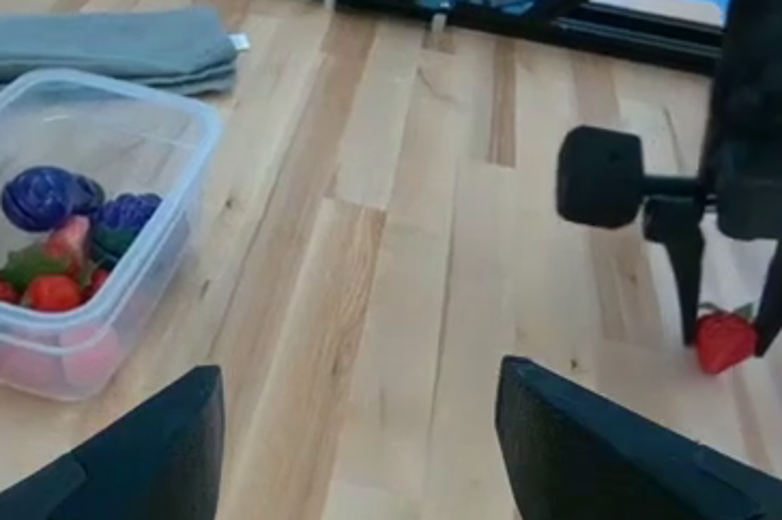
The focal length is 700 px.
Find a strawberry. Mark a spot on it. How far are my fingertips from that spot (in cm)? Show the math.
Where the fingertips would meet: pixel (357, 392), depth ≈ 11.0 cm
Strawberry: pixel (727, 338), depth ≈ 37.9 cm
Ahead = object depth − fingertip depth = 37.9 − 11.0 = 26.9 cm
Right of the fingertips ≈ 22.9 cm
Down from the fingertips ≈ 1.8 cm
Straight-line distance = √(ahead² + right² + down²) = √(26.9² + 22.9² + 1.8²) = 35.4 cm
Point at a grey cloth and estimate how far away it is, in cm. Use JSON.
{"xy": [168, 50], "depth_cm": 56.5}
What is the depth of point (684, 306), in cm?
38.8
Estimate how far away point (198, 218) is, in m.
0.43
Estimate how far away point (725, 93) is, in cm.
34.2
